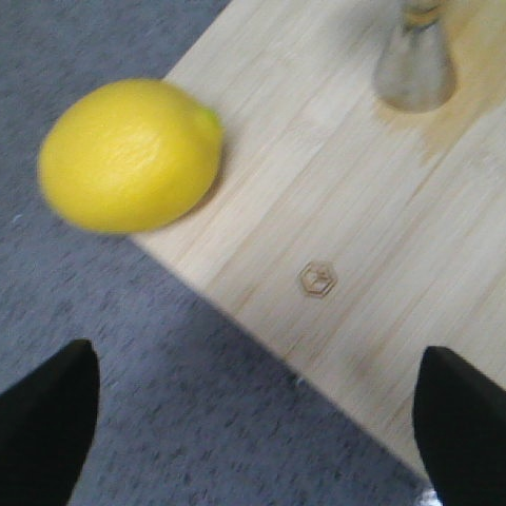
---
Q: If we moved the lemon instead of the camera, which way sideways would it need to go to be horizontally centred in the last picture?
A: Right
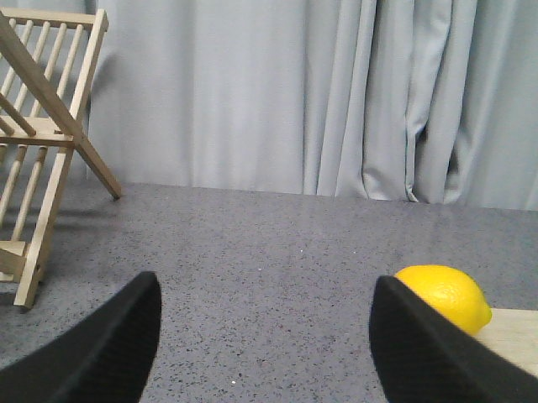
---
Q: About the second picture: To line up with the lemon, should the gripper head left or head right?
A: Right
